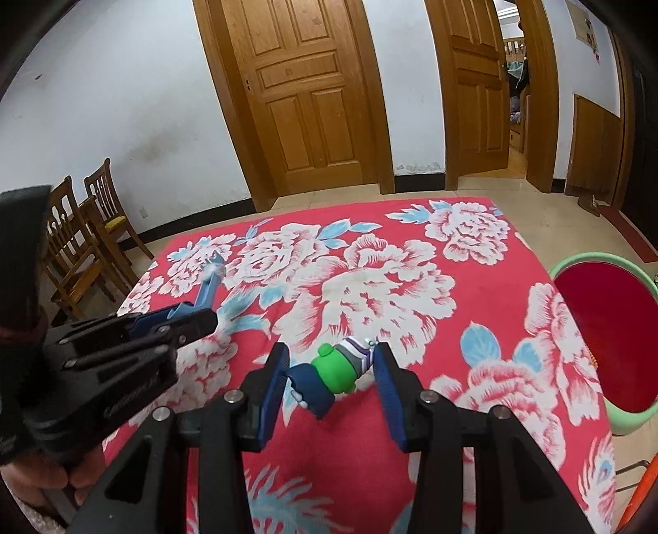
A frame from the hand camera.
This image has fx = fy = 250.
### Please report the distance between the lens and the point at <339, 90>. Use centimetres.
125.4 cm

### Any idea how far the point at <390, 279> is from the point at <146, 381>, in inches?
7.8 in

